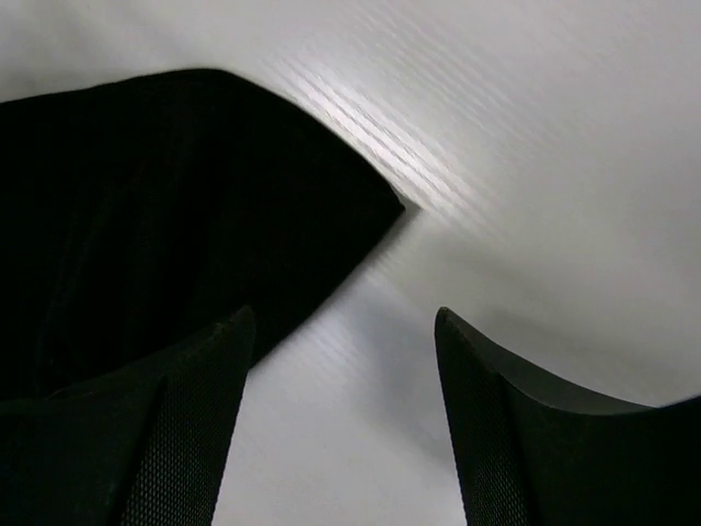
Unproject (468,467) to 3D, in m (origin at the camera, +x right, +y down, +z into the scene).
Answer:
(0.026, 0.049, 0.101)

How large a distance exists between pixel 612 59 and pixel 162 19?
7.88 inches

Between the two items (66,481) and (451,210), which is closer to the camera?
(66,481)

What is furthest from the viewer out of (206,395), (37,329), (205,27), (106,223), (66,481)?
(37,329)

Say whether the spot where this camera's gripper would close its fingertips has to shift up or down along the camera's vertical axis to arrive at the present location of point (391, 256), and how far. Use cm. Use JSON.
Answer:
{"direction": "up", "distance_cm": 2.0}

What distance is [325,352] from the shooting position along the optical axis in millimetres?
200

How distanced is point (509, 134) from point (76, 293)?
9.56 inches

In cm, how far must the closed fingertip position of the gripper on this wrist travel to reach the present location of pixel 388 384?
5.7

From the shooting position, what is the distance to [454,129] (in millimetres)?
166

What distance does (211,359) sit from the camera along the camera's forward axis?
4.20 inches

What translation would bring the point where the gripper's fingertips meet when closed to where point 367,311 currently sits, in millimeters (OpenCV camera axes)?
(9, 4, 40)

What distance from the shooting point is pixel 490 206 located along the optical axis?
0.540 feet

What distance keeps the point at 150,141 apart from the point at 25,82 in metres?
0.106

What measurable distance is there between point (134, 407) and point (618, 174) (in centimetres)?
15.8

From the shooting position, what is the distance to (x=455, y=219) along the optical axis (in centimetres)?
17.0

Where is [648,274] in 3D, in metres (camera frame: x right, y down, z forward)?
(0.100, 0.005, 0.148)

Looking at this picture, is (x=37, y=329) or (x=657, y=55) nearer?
(x=657, y=55)

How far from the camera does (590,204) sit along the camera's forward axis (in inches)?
5.98

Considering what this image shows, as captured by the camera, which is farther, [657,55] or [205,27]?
[205,27]

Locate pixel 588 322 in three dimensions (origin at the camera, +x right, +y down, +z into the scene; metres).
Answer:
(0.084, 0.023, 0.157)

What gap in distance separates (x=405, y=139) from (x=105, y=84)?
167 millimetres

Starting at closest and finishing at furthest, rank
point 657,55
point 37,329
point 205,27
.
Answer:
point 657,55 → point 205,27 → point 37,329

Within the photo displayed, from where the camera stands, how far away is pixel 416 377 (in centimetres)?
18.5

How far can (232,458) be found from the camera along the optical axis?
23.0 cm

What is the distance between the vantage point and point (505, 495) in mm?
76

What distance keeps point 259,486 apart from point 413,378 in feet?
0.364

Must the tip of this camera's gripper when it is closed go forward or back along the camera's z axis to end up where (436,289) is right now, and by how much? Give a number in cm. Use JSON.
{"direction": "forward", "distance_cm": 2.7}
